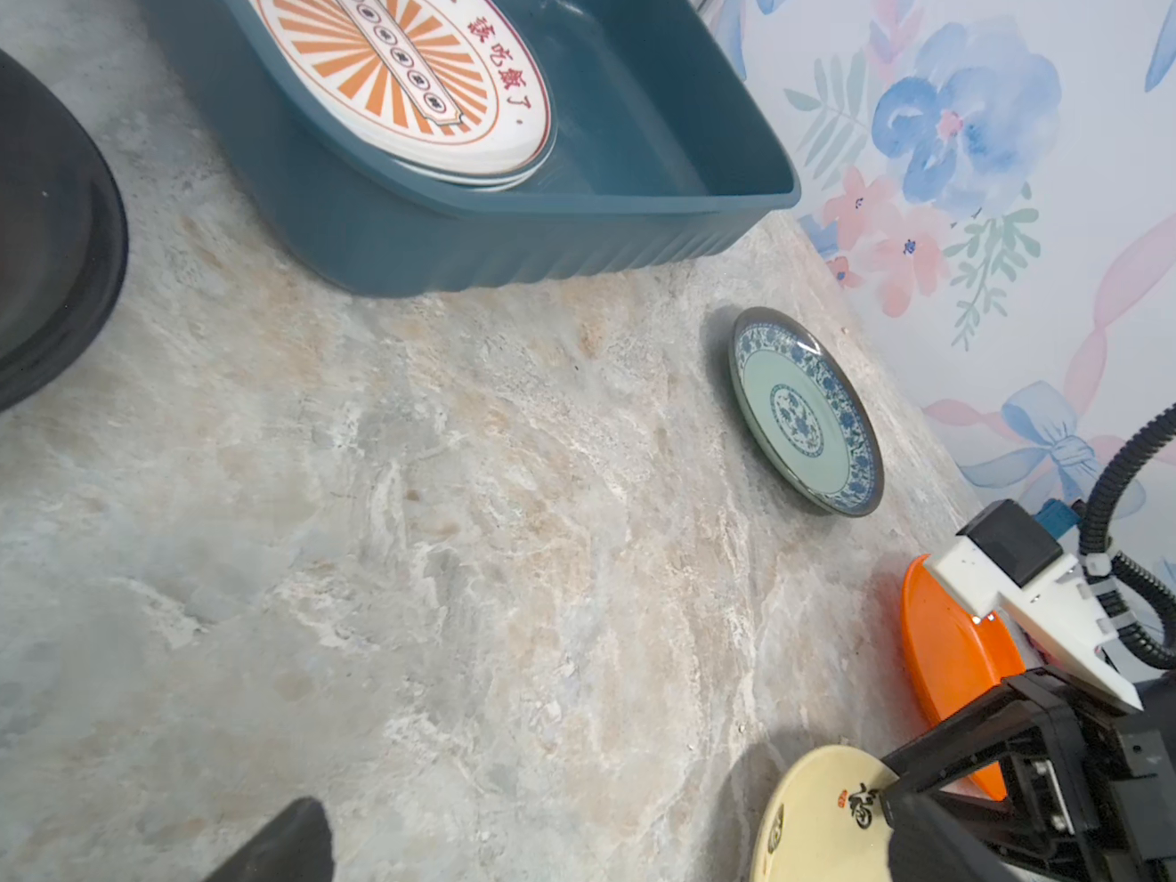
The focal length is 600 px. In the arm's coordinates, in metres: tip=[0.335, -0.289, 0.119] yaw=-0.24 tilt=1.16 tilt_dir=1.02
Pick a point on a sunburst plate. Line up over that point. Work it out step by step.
Sunburst plate: at (395, 58)
Going straight down, the gripper lands at: (403, 861)
Gap right in the picture: about -0.073 m
Gap up in the picture: about 0.304 m
Picture right, in the arm's axes = (cos(yaw), sin(yaw)) = (cos(-0.24), sin(-0.24)) = (0.971, -0.238)
Picture up, in the arm's axes = (-sin(yaw), cos(yaw)) = (0.238, 0.971)
Move = gap right * picture right + gap up * picture up = -0.073 * (0.971, -0.238) + 0.304 * (0.238, 0.971) = (0.001, 0.313) m
New position = tip + move = (0.335, -0.289) + (0.001, 0.313) = (0.336, 0.024) m
Length of the move = sqrt(0.001^2 + 0.313^2) = 0.313 m
Lined up before the move (within 0.02 m)? 0.313 >= 0.02, so no
